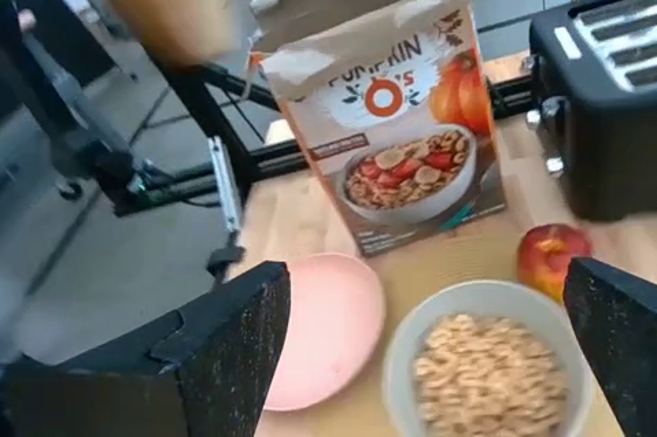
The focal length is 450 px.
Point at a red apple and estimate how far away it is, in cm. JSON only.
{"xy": [553, 258], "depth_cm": 40.8}
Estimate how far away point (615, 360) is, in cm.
9.0
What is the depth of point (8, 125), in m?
1.949
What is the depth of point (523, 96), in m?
0.708
